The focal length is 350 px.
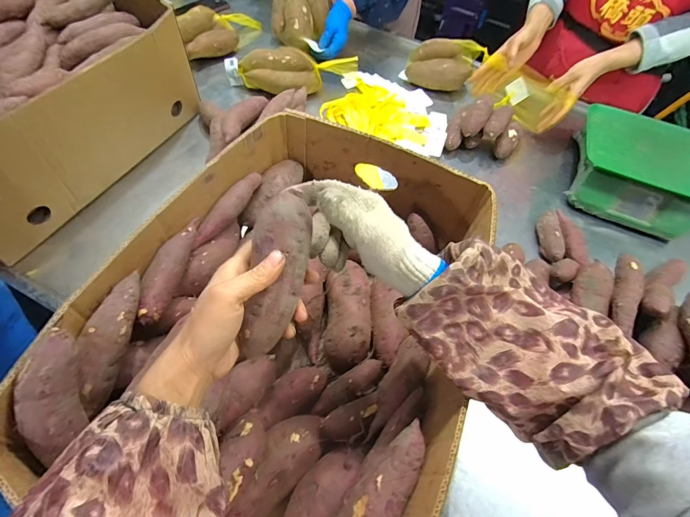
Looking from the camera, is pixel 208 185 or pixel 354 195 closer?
pixel 354 195

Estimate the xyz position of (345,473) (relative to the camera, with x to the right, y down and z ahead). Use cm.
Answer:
(0.1, 24.5, 40.3)

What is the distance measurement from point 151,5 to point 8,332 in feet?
2.146

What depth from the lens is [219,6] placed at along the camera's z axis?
41.56 inches

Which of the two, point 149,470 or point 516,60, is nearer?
point 149,470

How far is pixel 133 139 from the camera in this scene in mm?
701

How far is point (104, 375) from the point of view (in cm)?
33.5

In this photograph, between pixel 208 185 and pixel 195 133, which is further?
pixel 195 133

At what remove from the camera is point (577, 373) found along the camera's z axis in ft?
0.981

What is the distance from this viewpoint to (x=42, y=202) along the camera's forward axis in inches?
22.92

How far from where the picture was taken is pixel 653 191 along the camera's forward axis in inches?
27.50

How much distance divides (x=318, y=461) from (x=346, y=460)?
0.106 feet

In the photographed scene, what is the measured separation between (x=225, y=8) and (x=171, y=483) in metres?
1.237

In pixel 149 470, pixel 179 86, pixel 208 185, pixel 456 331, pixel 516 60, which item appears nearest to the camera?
pixel 149 470

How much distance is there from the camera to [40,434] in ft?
0.937

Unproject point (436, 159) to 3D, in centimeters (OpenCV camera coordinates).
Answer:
(21.2, -23.0, 82.4)

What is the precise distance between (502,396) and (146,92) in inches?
29.91

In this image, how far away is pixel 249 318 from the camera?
0.285 metres

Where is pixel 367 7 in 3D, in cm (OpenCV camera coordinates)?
(6.0, -66.3, 93.6)

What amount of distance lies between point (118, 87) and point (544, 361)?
2.458ft

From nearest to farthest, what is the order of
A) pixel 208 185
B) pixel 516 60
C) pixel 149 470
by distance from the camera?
1. pixel 149 470
2. pixel 208 185
3. pixel 516 60

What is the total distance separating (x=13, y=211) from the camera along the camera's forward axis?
1.819 ft

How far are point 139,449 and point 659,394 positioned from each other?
0.368 meters
